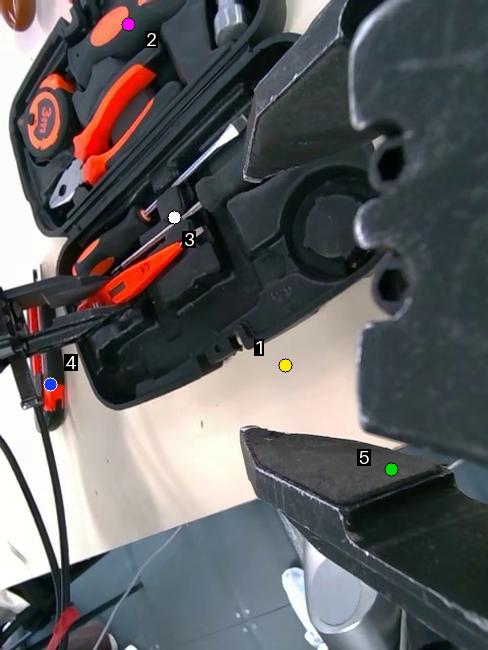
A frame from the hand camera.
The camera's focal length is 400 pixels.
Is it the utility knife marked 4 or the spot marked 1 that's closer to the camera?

The spot marked 1.

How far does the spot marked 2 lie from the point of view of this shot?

0.264 meters.

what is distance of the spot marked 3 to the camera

0.261 meters.

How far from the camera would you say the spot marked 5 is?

0.068 meters.

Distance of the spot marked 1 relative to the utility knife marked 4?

0.229 meters.

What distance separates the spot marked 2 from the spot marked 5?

0.311 meters.

